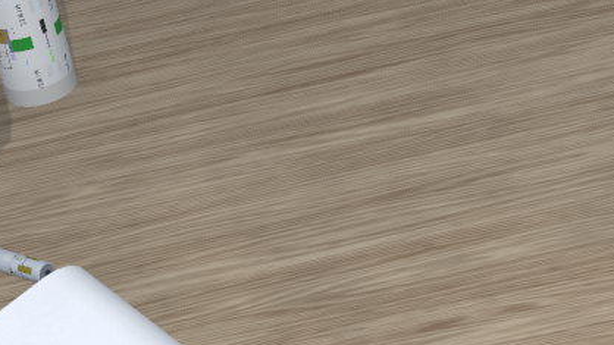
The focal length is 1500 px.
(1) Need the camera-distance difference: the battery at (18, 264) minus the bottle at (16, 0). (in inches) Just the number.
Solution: -6.6
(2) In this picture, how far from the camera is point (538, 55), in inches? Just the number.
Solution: 44.0
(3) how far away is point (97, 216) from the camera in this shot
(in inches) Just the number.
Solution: 40.5
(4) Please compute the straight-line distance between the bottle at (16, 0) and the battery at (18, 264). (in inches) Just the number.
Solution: 10.1
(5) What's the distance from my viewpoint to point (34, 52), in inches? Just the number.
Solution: 45.8
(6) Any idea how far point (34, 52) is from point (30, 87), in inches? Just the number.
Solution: 1.2
